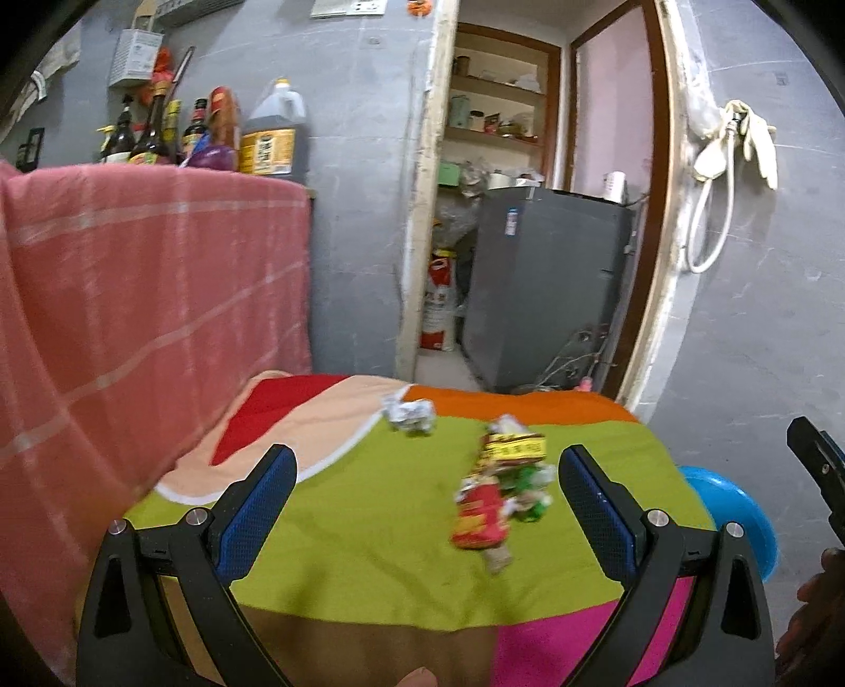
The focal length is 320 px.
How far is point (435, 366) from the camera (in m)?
1.559
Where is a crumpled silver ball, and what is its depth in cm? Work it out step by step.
Pixel: (412, 415)
Edge pixels: (383, 413), (436, 418)
Span in the image = √((436 − 383)² + (418 − 413)²) = 53 px
Real span ≈ 5.0 cm
Depth = focal length × real span / span in the image = 320 × 5.0 / 53 = 30.2 cm
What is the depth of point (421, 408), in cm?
30.6
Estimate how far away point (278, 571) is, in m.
0.146
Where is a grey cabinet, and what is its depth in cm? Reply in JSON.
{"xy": [544, 285], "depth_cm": 109.4}
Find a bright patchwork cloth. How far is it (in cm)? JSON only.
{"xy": [369, 554], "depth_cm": 17.7}
